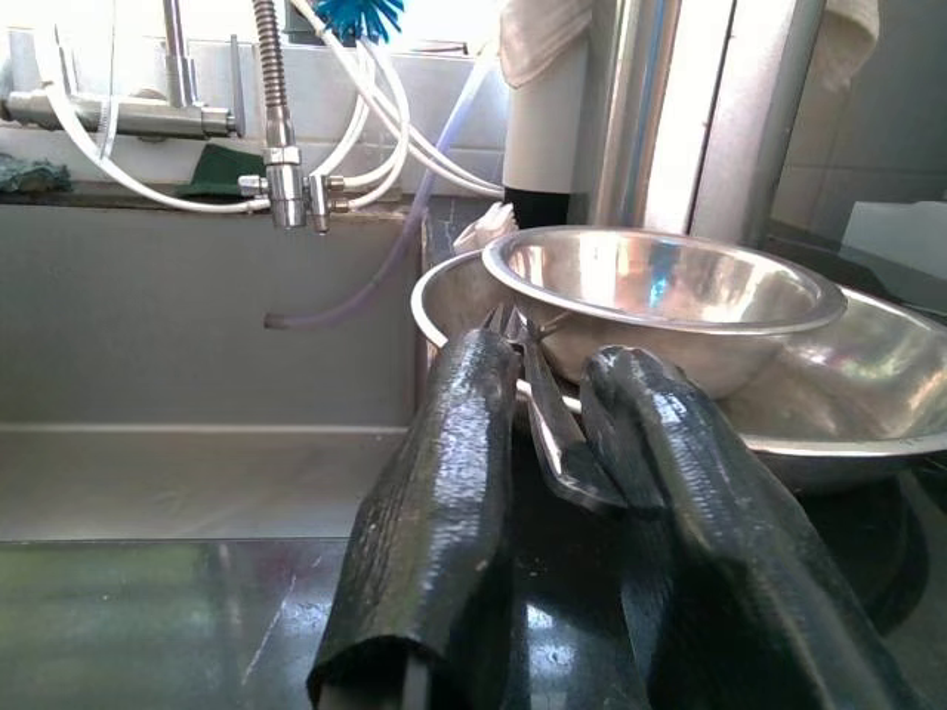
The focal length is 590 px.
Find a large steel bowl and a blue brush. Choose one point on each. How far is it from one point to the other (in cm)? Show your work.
Large steel bowl: pixel (712, 306), depth ≈ 23.5 cm
Blue brush: pixel (352, 22), depth ≈ 38.3 cm
Gap across the image ≈ 26.4 cm
Depth gap = 38.3 - 23.5 = 14.8 cm
Total distance = √(gap across the image² + depth gap²) = √(26.4² + 14.8²) = 30.3 cm
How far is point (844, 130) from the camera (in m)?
0.584
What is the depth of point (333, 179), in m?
0.406
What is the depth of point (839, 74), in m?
0.429
